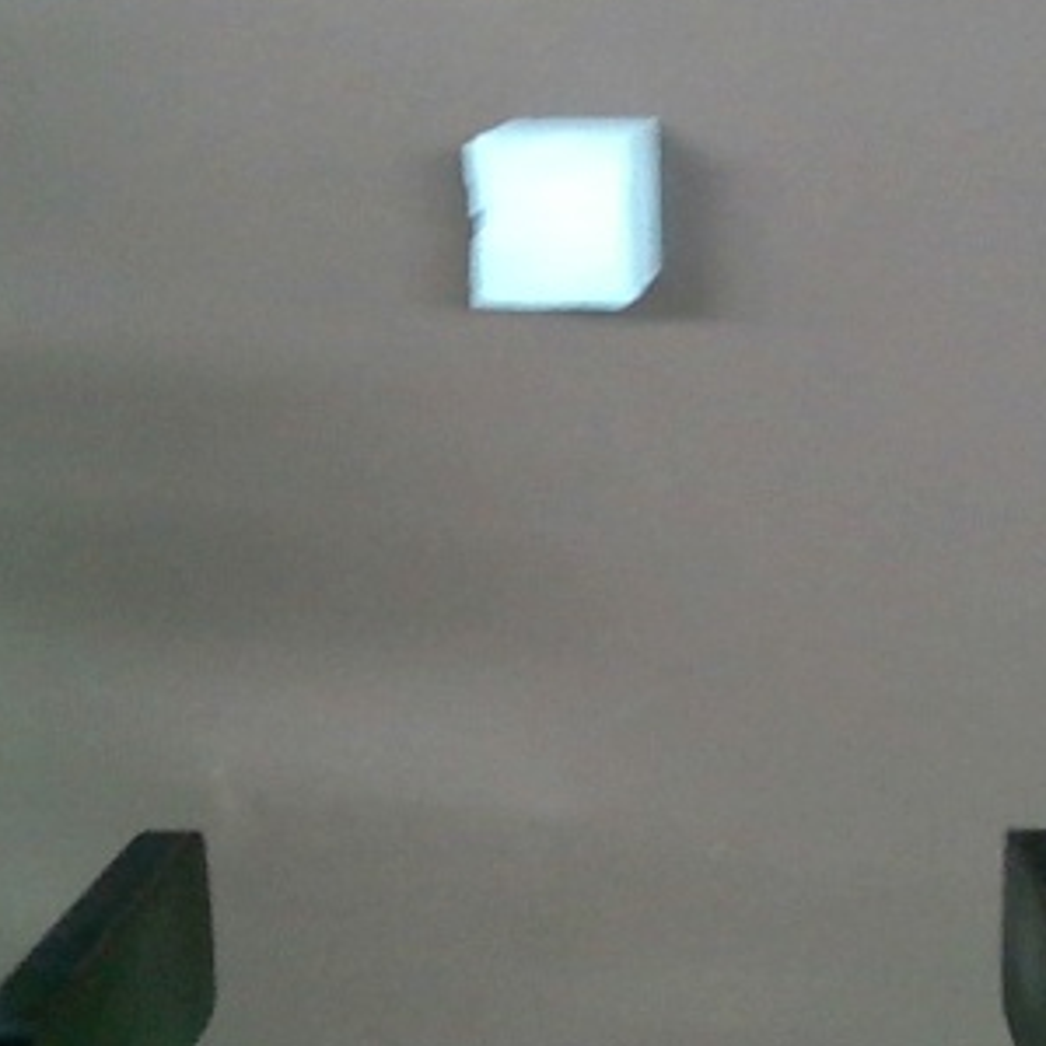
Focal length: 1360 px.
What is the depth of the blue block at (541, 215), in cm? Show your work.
Real size ≈ 7.2 cm
Opposite edges: (470, 215), (659, 215)
Size in the image = 659 − 470 = 189 px
Depth = focal length × real size ÷ size in the image = 1360 × 7.2 ÷ 189 = 51.8 cm
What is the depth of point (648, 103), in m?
0.530
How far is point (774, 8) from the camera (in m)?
0.514
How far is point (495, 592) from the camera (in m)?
0.599
